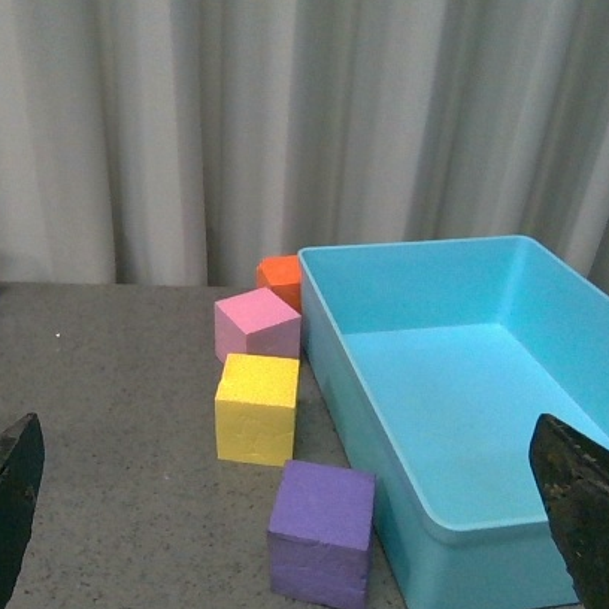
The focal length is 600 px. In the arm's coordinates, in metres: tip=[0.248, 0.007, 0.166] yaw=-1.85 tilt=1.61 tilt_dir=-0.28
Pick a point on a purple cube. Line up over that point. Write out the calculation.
Purple cube: pixel (321, 533)
Going straight down, the gripper lands: below the image
Offset right in the image ≈ 0.041 m
Offset up in the image ≈ 0.159 m
Image right, in the arm's axes = (cos(yaw), sin(yaw)) = (cos(-1.85), sin(-1.85)) = (-0.276, -0.961)
Image up, in the arm's axes = (-sin(yaw), cos(yaw)) = (0.961, -0.276)
Move = offset right × image right + offset up × image up = 0.041 × (-0.276, -0.961) + 0.159 × (0.961, -0.276) = (0.141, -0.083) m
New position = tip + move = (0.248, 0.007) + (0.141, -0.083) = (0.389, -0.076) m
Length of the move = √(0.141² + (-0.083)²) = 0.164 m
Lined up already (within 0.02 m)? 0.164 ≥ 0.02, so no
